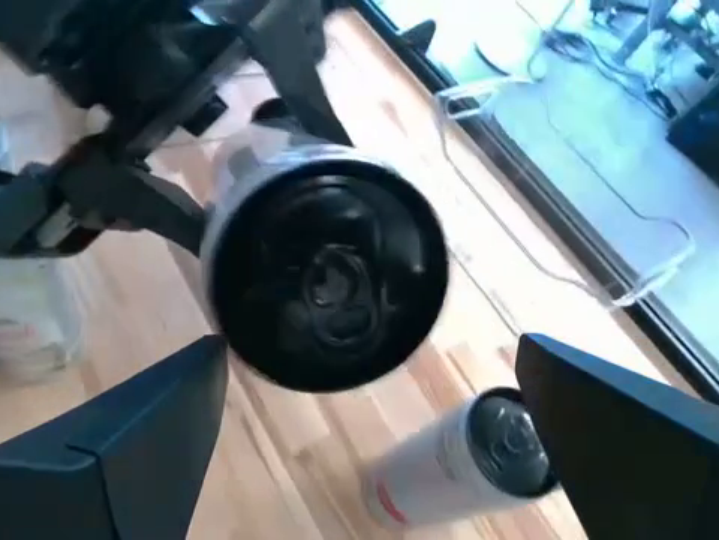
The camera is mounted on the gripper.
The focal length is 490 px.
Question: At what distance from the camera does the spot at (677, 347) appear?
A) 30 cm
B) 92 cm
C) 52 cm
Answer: C) 52 cm

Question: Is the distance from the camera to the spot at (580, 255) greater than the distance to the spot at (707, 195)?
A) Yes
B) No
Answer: B) No

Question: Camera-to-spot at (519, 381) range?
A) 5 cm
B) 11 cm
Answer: B) 11 cm

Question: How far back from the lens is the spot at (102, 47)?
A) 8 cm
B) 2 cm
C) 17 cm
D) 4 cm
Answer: C) 17 cm

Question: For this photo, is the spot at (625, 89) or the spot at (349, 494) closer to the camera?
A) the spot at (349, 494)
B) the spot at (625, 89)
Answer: A) the spot at (349, 494)

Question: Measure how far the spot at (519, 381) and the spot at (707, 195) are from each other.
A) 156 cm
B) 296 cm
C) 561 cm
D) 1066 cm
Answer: B) 296 cm

